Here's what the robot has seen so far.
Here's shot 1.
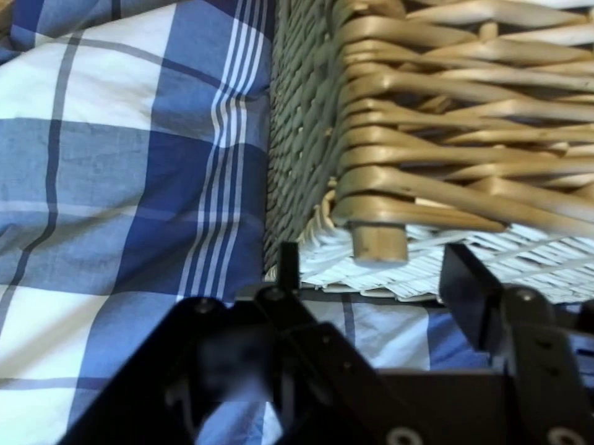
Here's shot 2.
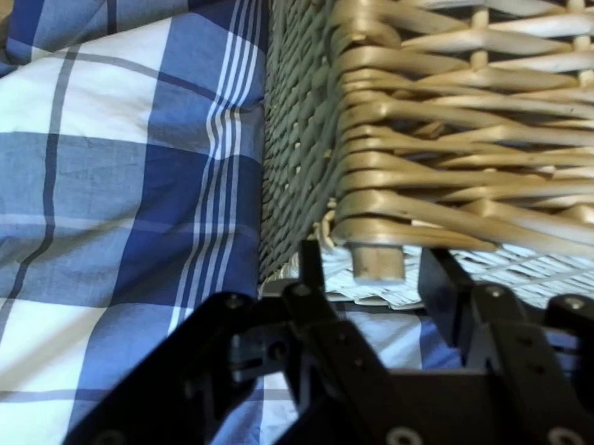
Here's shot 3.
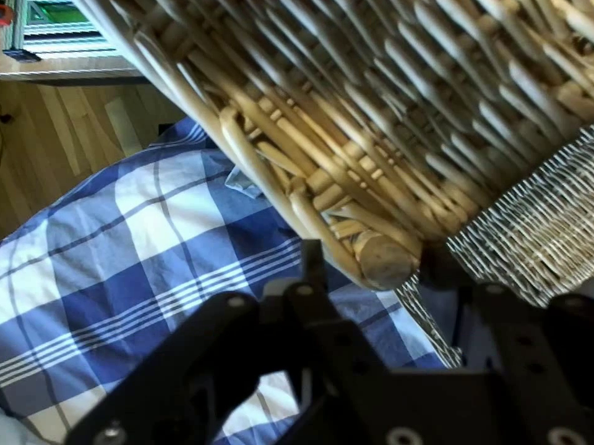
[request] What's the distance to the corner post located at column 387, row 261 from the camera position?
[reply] roughly 167 mm
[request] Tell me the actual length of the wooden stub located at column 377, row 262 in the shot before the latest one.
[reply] roughly 18 mm
